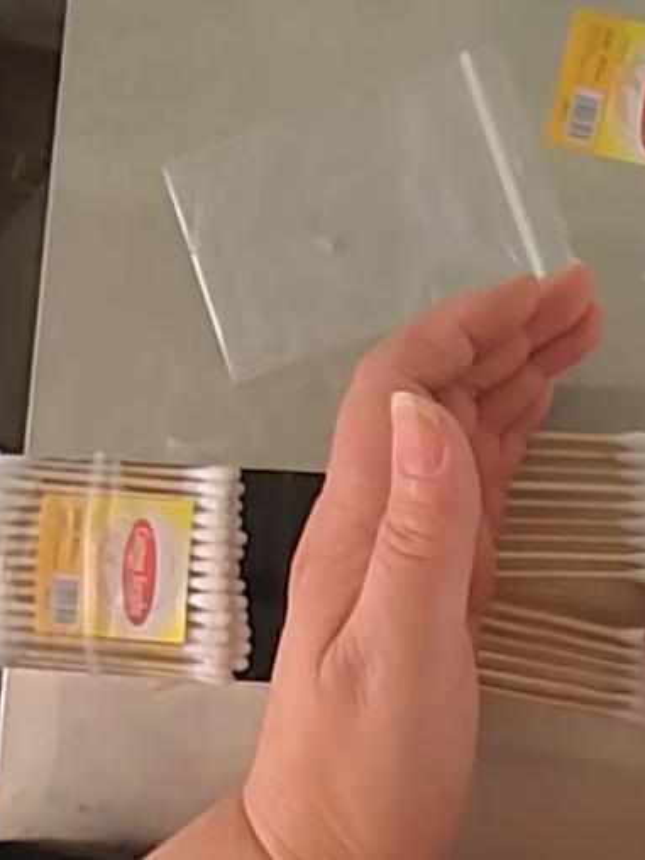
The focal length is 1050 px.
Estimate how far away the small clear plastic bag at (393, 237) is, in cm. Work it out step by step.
Edges: (195, 276), (538, 152)
Real span ≈ 10.5 cm
Apparent span = √((538 − 195)² + (276 − 152)²) = 365 px
Distance from the camera = focal length × real span ÷ apparent span = 1050 × 10.5 ÷ 365 = 30.2 cm
